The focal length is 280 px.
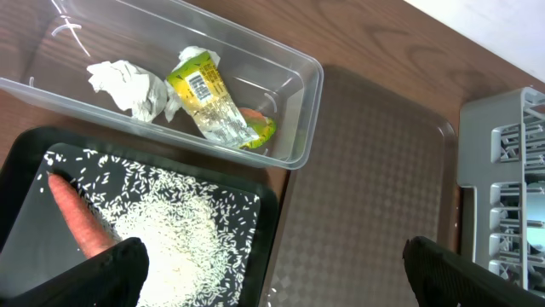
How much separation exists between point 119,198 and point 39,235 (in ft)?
0.27

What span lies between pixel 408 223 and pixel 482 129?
8.67 inches

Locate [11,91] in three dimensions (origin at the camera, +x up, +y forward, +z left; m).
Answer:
(0.057, 0.249, 0.239)

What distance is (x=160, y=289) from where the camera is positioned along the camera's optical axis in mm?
312

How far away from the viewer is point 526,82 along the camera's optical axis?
62.6 centimetres

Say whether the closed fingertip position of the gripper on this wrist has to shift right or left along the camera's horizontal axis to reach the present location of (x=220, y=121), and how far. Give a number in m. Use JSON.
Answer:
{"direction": "left", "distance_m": 0.062}

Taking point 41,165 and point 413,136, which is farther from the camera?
point 413,136

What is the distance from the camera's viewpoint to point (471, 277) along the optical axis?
0.07m

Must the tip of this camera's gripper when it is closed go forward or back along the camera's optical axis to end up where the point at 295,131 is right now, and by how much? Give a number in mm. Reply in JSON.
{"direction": "forward", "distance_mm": 239}

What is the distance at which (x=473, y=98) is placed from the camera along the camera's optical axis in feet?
1.81

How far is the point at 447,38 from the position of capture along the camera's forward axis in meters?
0.56

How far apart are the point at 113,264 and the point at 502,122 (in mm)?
577

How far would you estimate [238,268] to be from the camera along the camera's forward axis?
1.135 feet

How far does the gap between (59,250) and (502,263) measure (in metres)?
0.58

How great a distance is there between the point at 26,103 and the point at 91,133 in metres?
0.07

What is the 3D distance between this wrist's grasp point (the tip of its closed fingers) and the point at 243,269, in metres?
0.28

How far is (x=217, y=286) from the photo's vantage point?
0.33 m

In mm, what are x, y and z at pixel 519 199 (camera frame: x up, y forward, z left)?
(-67, 408, -364)

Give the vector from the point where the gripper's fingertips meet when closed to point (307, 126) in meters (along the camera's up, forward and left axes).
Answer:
(0.064, 0.209, -0.037)

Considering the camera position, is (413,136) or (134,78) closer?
(134,78)

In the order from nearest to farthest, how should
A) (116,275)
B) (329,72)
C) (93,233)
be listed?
(116,275) < (93,233) < (329,72)

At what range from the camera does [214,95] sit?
31.6cm

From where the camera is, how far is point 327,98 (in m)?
0.43

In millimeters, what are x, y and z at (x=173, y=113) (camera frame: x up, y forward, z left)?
(48, 330, 121)

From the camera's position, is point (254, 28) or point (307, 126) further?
point (254, 28)

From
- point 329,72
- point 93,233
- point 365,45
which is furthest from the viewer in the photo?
point 365,45

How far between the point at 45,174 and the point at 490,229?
0.61 metres
